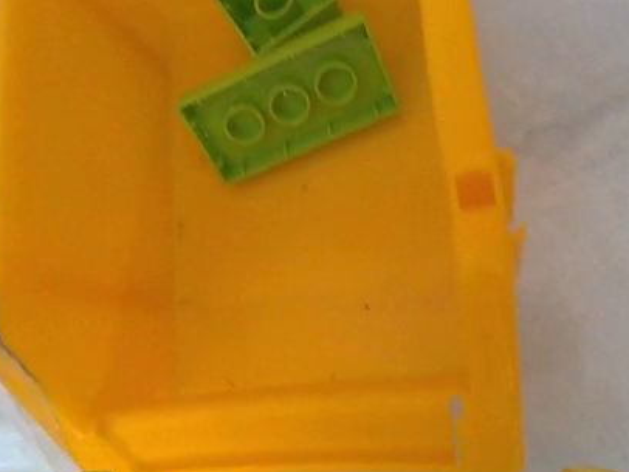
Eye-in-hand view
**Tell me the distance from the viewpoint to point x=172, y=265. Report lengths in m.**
The camera is 0.209 m from point x=172, y=265.

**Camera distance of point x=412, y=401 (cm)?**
The camera is 14.3 cm from point x=412, y=401.

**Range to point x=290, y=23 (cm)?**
It's roughly 20.0 cm from the lens.

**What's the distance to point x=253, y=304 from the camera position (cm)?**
It's about 20.4 cm away.

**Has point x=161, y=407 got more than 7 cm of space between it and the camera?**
yes

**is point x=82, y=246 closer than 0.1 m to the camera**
no

